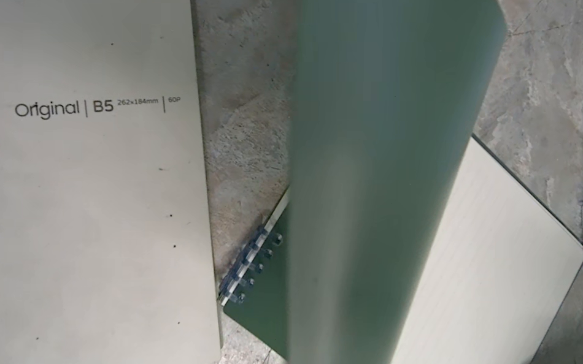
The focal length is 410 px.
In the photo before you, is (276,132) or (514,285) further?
(514,285)

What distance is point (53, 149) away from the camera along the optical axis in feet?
0.696

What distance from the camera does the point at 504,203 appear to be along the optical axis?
305 mm

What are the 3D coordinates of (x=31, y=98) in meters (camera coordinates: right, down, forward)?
(-0.126, -0.039, 0.206)

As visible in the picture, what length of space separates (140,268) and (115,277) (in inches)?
0.52

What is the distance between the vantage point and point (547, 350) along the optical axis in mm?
340

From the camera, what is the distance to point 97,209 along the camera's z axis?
0.222 meters

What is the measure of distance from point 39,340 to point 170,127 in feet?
0.402

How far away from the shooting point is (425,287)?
0.961 feet

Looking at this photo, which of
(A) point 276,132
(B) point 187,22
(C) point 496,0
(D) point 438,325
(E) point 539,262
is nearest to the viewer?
(B) point 187,22

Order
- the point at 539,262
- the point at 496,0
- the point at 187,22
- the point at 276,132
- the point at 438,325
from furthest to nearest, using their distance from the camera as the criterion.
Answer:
the point at 539,262
the point at 438,325
the point at 496,0
the point at 276,132
the point at 187,22

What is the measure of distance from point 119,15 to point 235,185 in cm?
10.4

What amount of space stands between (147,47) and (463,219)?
23.4 centimetres

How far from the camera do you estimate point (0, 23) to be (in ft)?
0.650

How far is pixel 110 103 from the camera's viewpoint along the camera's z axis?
217mm

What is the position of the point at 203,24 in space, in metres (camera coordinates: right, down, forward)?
(-0.048, -0.082, 0.226)

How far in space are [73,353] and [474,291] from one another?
0.869 feet

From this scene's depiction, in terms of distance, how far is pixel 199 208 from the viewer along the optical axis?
9.29 inches

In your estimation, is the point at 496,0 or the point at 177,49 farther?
the point at 496,0

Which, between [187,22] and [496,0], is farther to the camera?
[496,0]

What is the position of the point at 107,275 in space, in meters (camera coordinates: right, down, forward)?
(-0.097, 0.046, 0.228)

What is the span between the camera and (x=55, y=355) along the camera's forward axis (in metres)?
0.226
